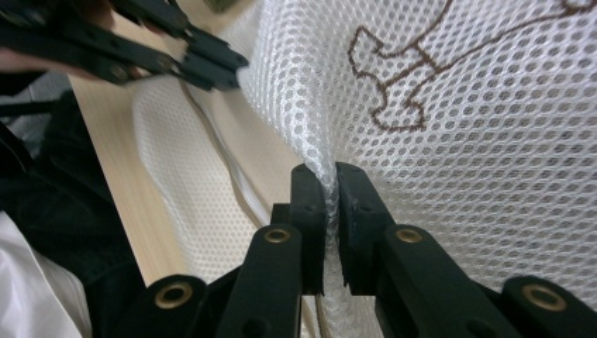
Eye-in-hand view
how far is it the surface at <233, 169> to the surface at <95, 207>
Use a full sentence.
The direct distance between the surface at <233, 169> and the surface at <95, 207> works out to 17.5 cm.
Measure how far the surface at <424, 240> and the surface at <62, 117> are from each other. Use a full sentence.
Taking depth into account, the surface at <424, 240> and the surface at <62, 117> are 40.8 cm apart.
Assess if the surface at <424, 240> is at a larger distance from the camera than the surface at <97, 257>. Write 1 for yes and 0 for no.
0
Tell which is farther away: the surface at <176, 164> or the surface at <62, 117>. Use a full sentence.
Between the surface at <176, 164> and the surface at <62, 117>, the greater distance from the camera belongs to the surface at <62, 117>.
